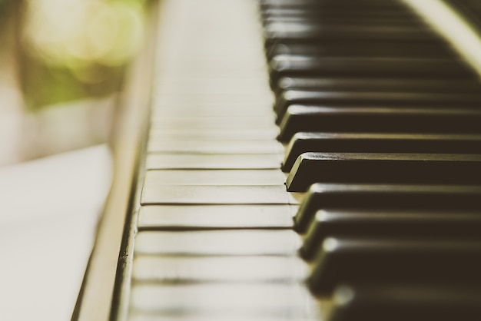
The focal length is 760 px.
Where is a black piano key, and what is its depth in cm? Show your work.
Position in the image: (366, 67)
Opposite edges: (269, 67), (473, 73)
Size in pixels = √((473 - 269)² + (73 - 67)²) = 204 px
Real size ≈ 8.5 cm
Distance = focal length · real size / size in pixels = 760 · 8.5 / 204 = 31.7 cm
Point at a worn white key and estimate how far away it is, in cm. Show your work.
Position in the image: (226, 299)
Opposite edges: (131, 298), (316, 302)
Size in pixels = √((316 - 131)² + (302 - 298)²) = 185 px
Real size ≈ 5.1 cm
Distance = focal length · real size / size in pixels = 760 · 5.1 / 185 = 21.0 cm
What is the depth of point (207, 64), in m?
0.336
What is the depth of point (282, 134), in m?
0.281
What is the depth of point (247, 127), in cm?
29.0
